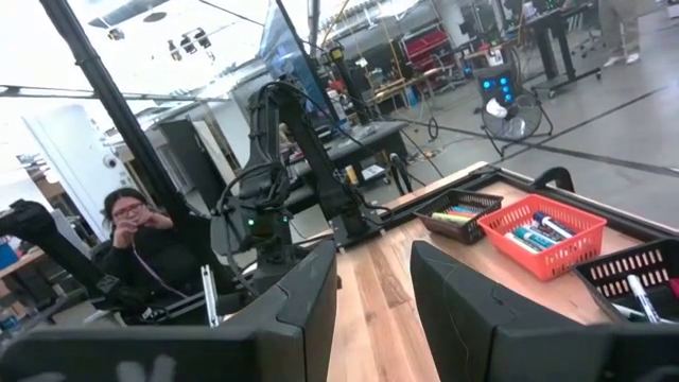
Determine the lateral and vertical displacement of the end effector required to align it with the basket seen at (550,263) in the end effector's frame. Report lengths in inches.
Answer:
Right 10.5 in, down 7.6 in.
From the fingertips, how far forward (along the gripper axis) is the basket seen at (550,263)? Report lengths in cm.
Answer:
Approximately 29.7 cm.
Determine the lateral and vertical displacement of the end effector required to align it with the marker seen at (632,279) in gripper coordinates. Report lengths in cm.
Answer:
Right 31.7 cm, down 17.1 cm.
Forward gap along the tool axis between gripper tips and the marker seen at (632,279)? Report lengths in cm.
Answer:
Approximately 22.9 cm.
